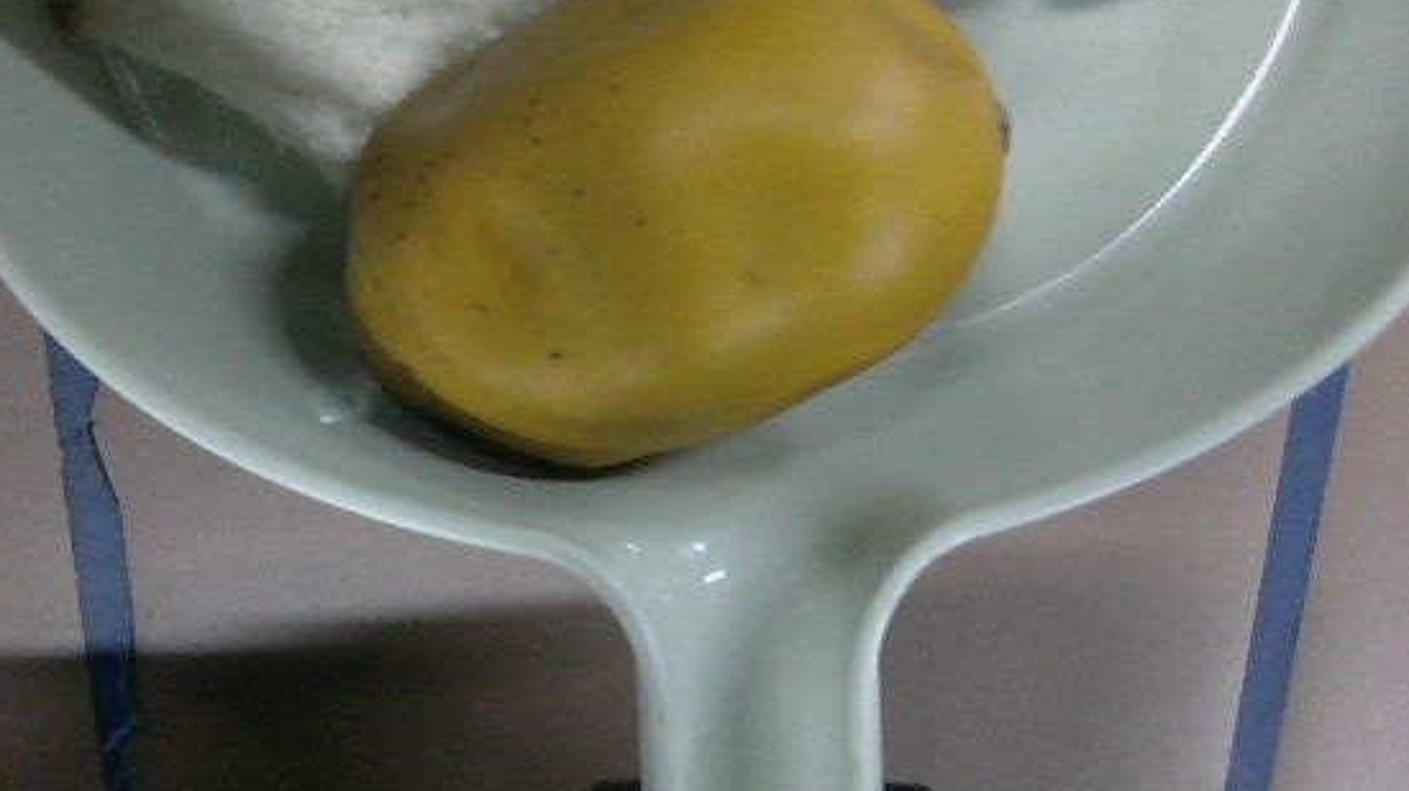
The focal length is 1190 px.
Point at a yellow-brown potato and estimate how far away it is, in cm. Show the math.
Location: (695, 193)
Edges: (368, 358), (975, 54)
Span in pixels = sqrt((975 - 368)**2 + (358 - 54)**2) = 679 px
Actual span ~ 9.4 cm
Depth = focal length * actual span / span in pixels = 1190 * 9.4 / 679 = 16.5 cm
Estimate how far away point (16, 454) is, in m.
0.228
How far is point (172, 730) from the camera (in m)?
0.245
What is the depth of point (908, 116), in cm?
15.2
